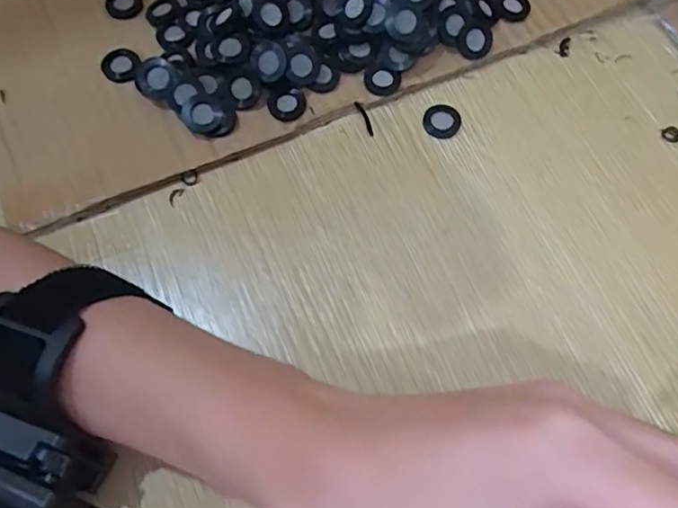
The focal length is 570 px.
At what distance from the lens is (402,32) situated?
0.276 metres

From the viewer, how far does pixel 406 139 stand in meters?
0.282

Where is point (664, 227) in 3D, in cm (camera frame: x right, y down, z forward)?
(15.2, -1.2, 26.1)

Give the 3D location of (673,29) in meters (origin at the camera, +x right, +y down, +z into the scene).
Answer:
(0.184, -0.123, 0.306)

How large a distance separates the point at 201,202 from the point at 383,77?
0.110m

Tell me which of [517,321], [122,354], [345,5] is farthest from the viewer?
[345,5]

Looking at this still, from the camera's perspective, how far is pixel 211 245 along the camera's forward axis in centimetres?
25.4

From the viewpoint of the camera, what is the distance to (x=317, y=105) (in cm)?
28.2

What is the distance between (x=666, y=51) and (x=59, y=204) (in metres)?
0.317

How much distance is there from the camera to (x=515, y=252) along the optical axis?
256 millimetres

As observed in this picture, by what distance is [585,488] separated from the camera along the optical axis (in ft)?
0.439

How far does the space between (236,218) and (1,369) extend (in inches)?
4.49

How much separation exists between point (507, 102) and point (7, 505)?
27.0 cm

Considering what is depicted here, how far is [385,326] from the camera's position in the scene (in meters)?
0.244

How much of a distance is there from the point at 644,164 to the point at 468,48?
105mm

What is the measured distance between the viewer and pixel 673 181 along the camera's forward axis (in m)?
0.271

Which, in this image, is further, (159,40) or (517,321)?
(159,40)

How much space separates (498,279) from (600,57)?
0.473ft

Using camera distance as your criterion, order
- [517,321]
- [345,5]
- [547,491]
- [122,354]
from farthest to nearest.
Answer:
1. [345,5]
2. [517,321]
3. [122,354]
4. [547,491]

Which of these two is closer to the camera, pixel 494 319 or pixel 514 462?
pixel 514 462

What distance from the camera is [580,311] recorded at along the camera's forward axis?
247 mm

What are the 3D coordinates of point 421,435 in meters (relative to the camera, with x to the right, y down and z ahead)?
(0.022, 0.049, 0.152)

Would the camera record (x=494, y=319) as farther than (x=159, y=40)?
No
